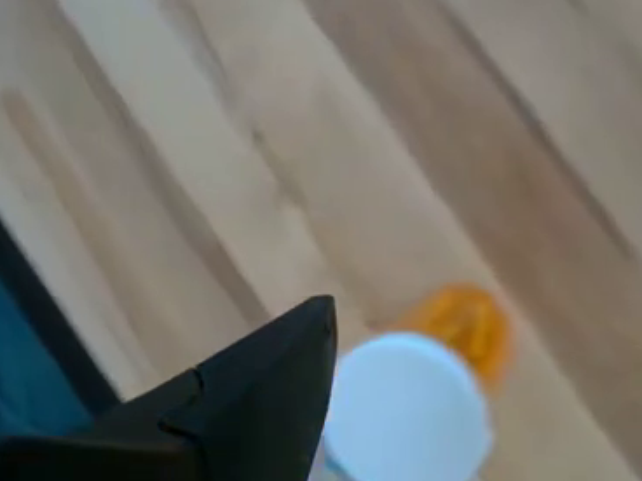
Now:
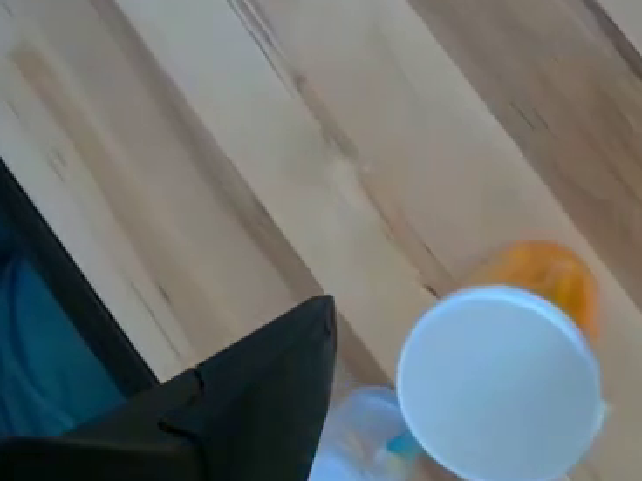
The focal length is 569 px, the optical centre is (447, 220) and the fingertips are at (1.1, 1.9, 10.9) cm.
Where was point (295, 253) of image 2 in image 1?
[251, 290]
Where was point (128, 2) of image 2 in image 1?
[107, 59]
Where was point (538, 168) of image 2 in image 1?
[459, 220]
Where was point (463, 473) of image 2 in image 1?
out of view
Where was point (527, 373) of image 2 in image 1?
[428, 407]
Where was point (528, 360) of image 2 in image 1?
[429, 398]
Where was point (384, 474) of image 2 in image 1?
out of view
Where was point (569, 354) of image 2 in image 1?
[460, 394]
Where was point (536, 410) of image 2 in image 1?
[435, 437]
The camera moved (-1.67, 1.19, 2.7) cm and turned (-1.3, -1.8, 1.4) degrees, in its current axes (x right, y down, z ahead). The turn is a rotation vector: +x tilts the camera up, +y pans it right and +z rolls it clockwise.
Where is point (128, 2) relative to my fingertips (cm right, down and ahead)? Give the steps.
In image 1: (107, 59)
Lens distortion: small
With the camera's turn undone = (107, 59) rotated by (1.3, 1.8, -1.4) degrees = (125, 56)
Shift in y = 56 - 2 = 54 px
Pixels from centre = 56 - 220 = -164 px
Depth = (focal length · move down - pixels from centre · move ahead) / shift = (569 · 1.19 - (-164) · 2.7) / 54 = (677.11 - (-442.8)) / 54 = 1119.91 / 54 = 20.7 cm
Right of the camera ≈ -11.8 cm
Down from the camera ≈ -8.1 cm
Offset = (right, down, depth) - fingertips = (-11.8, -8.1, 20.7) - (1.1, 1.9, 10.9) = (-12.9, -10.0, 9.8) cm
Would the fingertips close on that exact spot? no
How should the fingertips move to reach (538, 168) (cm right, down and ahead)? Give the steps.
In image 1: (459, 220)
Lens distortion: small
With the camera's turn undone = (459, 220) rotated by (1.3, 1.8, -1.4) degrees = (477, 207)
Shift in x = 477 - 538 = -61 px
Pixels from centre = 477 - 447 = 30 px
Depth = (focal length · move right - pixels from centre · move ahead) / shift = (569 · (-1.67) - 30 · 2.7) / (-61) = (-950.23 - 81) / (-61) = -1031.23 / (-61) = 16.9 cm
Right of the camera = (x - centre x) · depth / focal length = (538 - 447) · 16.9 / 569 = 2.7 cm
Down from the camera = (y - centre y) · depth / focal length = (168 - 220) · 16.9 / 569 = -1.5 cm
Offset = (right, down, depth) - fingertips = (2.7, -1.5, 16.9) - (1.1, 1.9, 10.9) = (1.6, -3.4, 6.0) cm
Would the fingertips close on that exact spot? no
